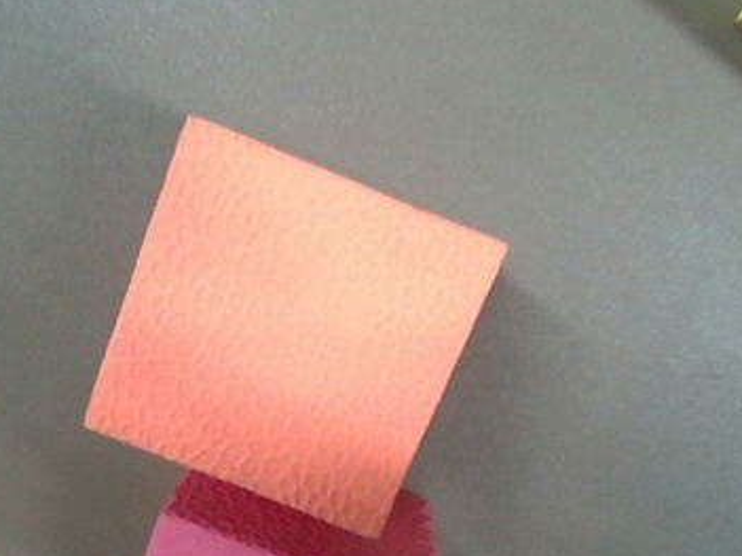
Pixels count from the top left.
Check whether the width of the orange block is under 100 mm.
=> yes
